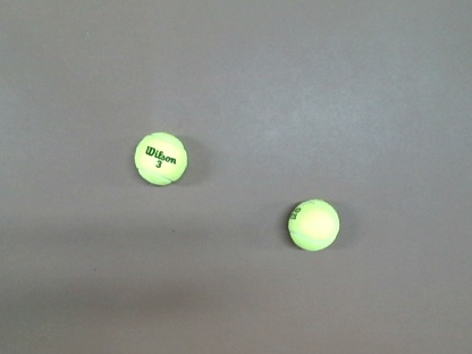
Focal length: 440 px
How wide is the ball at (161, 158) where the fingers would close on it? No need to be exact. 6cm
